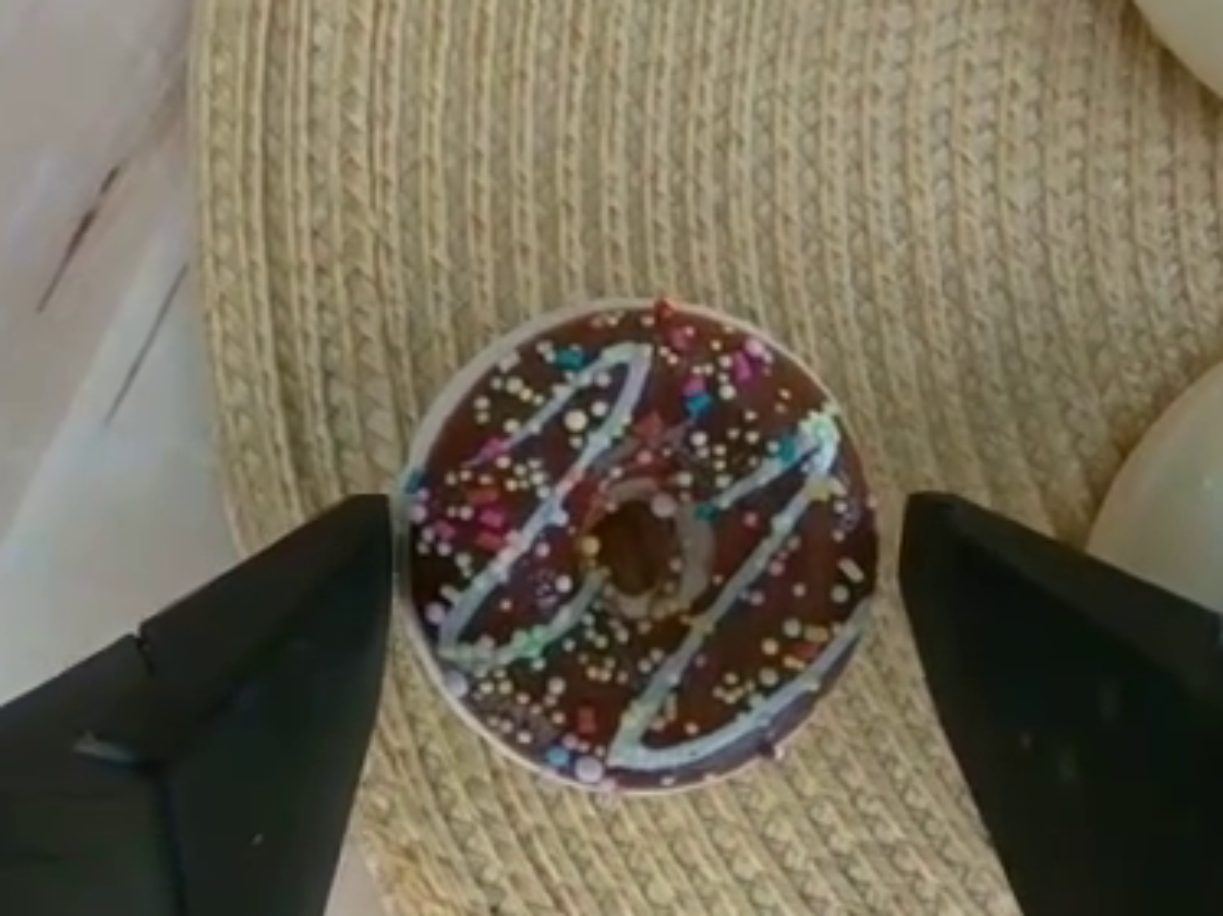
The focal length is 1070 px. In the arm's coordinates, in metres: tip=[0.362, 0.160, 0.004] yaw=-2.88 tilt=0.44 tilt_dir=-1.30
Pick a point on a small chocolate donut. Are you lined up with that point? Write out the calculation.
Small chocolate donut: at (639, 583)
Where the gripper would land: (674, 552)
Error right in the image ≈ -0.004 m
Error up in the image ≈ -0.003 m
Image right, in the arm's axes = (cos(yaw), sin(yaw)) = (cos(-2.88), sin(-2.88)) = (-0.966, -0.259)
Image up, in the arm's axes = (-sin(yaw), cos(yaw)) = (0.259, -0.966)
Move = error right × image right + error up × image up = -0.004 × (-0.966, -0.259) + (-0.003) × (0.259, -0.966) = (0.003, 0.004) m
Goal = tip + move = (0.362, 0.160) + (0.003, 0.004) = (0.365, 0.164) m
Distance to move = √(0.003² + 0.004²) = 0.005 m
Lined up (within 0.02 m)? 0.005 < 0.02, so yes
